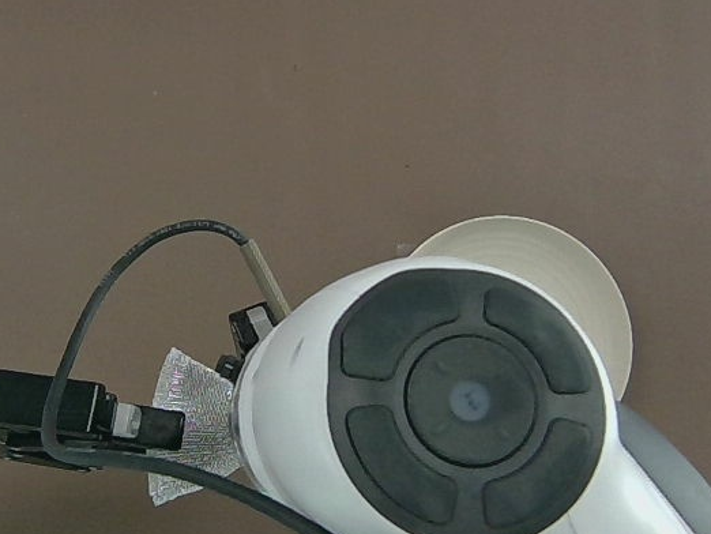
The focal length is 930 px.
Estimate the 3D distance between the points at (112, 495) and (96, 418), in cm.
38.9
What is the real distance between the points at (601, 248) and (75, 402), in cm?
54.0
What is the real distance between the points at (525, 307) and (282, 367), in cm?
6.9
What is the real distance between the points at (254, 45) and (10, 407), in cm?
51.4
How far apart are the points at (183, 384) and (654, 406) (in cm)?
49.3
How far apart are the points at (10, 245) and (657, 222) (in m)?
0.599
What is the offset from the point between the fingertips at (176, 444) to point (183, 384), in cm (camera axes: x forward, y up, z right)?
0.6, 3.4, 0.3
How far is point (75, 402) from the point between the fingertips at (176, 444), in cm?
7.3
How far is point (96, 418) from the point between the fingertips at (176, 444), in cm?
8.5
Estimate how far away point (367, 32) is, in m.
0.884
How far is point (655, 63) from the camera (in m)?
0.881
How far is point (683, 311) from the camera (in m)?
0.849
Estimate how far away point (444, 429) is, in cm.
22.2
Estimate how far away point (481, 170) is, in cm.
87.2
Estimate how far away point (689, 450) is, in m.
0.841
